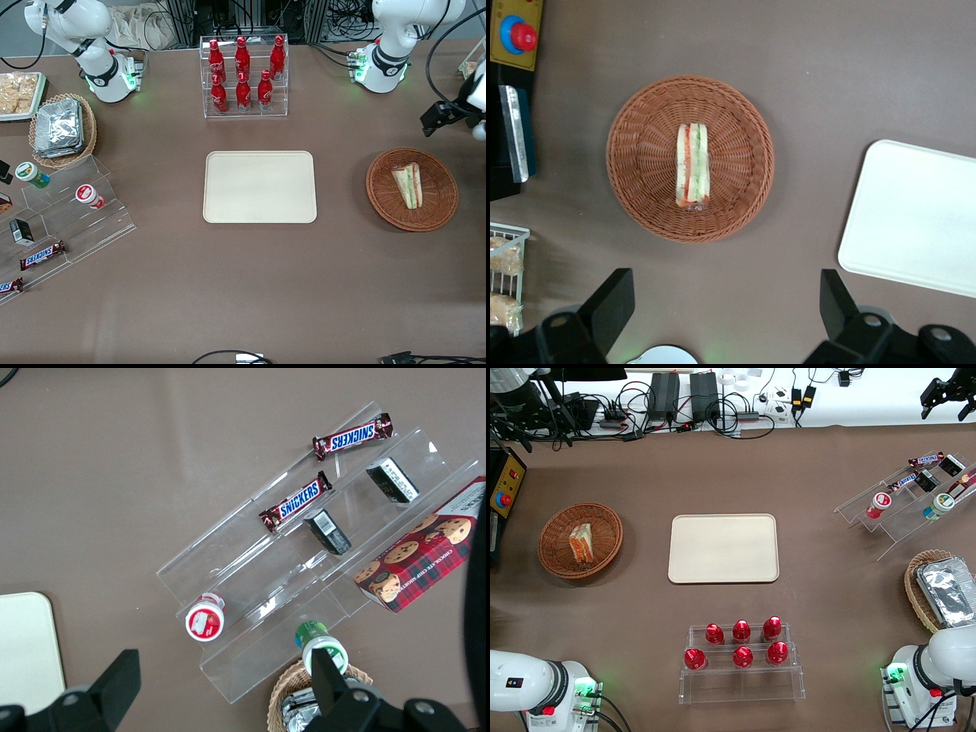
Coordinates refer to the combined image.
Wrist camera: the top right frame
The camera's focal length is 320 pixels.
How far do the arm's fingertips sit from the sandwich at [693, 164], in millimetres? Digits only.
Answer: 364
